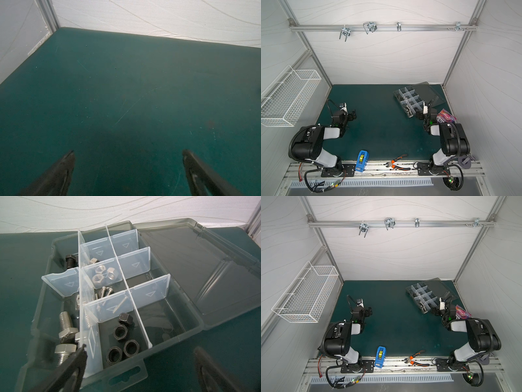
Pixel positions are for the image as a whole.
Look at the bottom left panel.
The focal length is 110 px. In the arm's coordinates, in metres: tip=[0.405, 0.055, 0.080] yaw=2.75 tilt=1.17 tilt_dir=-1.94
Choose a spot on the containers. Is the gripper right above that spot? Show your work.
Containers: at (151, 294)
Spot straight below the gripper: (138, 359)
Error right in the image ≈ 0.021 m
Error up in the image ≈ 0.088 m
Image right, in the arm's axes = (cos(yaw), sin(yaw)) = (cos(2.75), sin(2.75)) = (-0.924, 0.382)
Image up, in the arm's axes = (-sin(yaw), cos(yaw)) = (-0.382, -0.924)
Move = error right × image right + error up × image up = 0.021 × (-0.924, 0.382) + 0.088 × (-0.382, -0.924) = (-0.053, -0.073) m
Target = tip + move = (0.405, 0.055) + (-0.053, -0.073) = (0.352, -0.018) m
Length of the move = √((-0.053)² + (-0.073)²) = 0.090 m
Lined up (within 0.02 m)? 0.090 ≥ 0.02, so no
